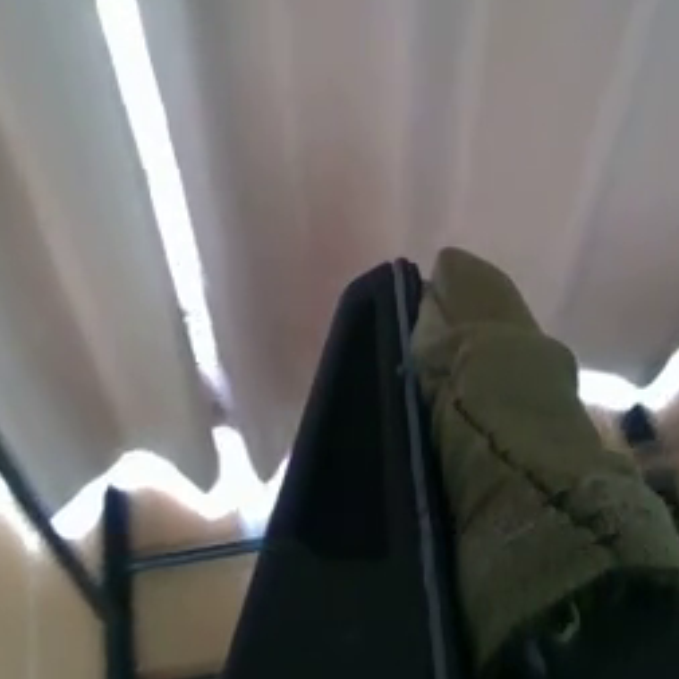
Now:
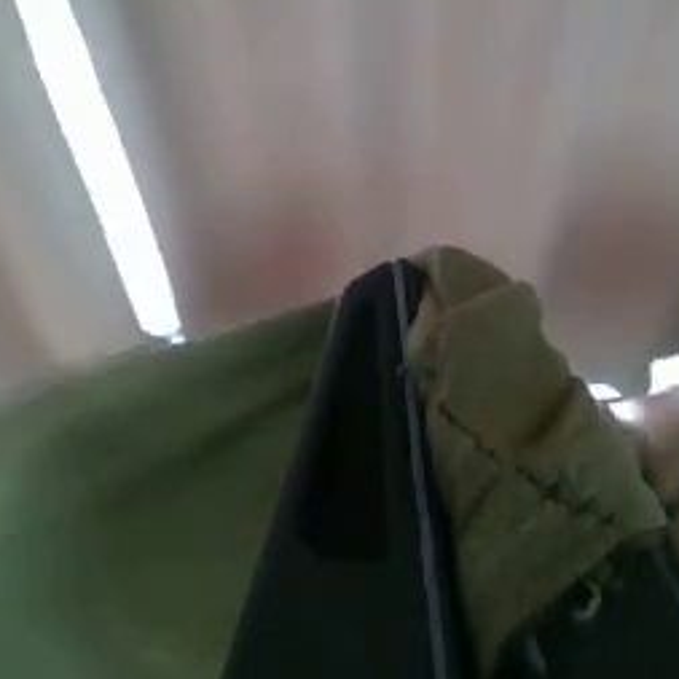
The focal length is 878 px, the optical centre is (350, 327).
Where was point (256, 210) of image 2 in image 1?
[297, 182]
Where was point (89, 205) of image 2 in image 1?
[130, 166]
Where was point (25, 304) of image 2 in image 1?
[51, 267]
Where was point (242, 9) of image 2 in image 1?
out of view
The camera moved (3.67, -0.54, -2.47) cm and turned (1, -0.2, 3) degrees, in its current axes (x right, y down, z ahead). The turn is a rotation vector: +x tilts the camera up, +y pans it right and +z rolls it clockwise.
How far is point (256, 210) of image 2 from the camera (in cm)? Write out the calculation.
Same point in image 1: (297, 182)
Lens distortion: small
Without the rotation = (297, 182) rotated by (-1, 0.2, -3) degrees = (293, 201)
Disparity in x = 293 - 256 = 37 px
Pixels from centre = 293 - 350 = -57 px
Depth = (focal length * move right - pixels from centre * move ahead) / disparity = (878 * 3.67 - (-57) * (-2.47)) / 37 = (3222.26 - 140.79) / 37 = 3081.47 / 37 = 83.3 cm
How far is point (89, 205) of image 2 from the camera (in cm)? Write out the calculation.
Same point in image 1: (130, 166)
Lens distortion: small
Without the rotation = (130, 166) rotated by (-1, 0.2, -3) degrees = (126, 194)
Disparity in x = 126 - 89 = 37 px
Pixels from centre = 126 - 350 = -224 px
Depth = (focal length * move right - pixels from centre * move ahead) / disparity = (878 * 3.67 - (-224) * (-2.47)) / 37 = (3222.26 - 553.28) / 37 = 2668.98 / 37 = 72.1 cm
